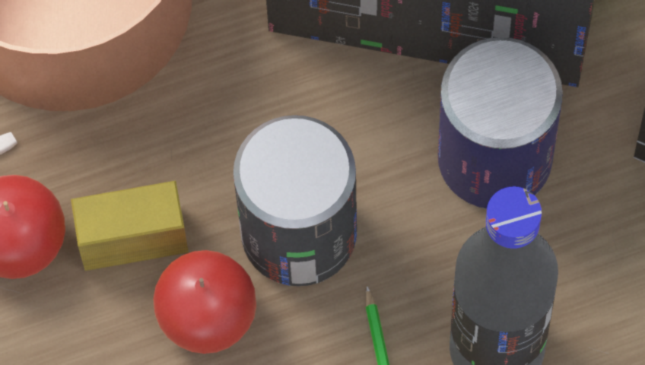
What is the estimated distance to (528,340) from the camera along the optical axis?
1649 millimetres

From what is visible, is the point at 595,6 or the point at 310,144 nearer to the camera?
the point at 310,144

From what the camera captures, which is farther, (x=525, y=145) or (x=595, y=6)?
(x=595, y=6)

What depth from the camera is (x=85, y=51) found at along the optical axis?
1.73 m

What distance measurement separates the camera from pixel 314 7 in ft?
5.84

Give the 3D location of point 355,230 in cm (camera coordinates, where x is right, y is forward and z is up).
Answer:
(2.1, 174.6, -3.0)

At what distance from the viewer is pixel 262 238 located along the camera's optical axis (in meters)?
1.70

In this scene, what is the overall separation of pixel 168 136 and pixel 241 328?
0.518 ft

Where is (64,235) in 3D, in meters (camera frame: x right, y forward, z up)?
(-0.163, 1.747, -0.033)

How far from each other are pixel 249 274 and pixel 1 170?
0.18 metres

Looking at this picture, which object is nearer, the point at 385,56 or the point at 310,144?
the point at 310,144

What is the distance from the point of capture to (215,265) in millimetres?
1708

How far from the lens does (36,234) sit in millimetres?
1720

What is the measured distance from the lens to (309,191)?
1666 millimetres

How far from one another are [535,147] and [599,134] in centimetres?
11.5

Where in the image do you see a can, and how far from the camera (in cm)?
[297, 200], 166.4 cm

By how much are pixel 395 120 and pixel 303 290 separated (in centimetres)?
13.2

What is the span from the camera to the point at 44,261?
1.74 meters
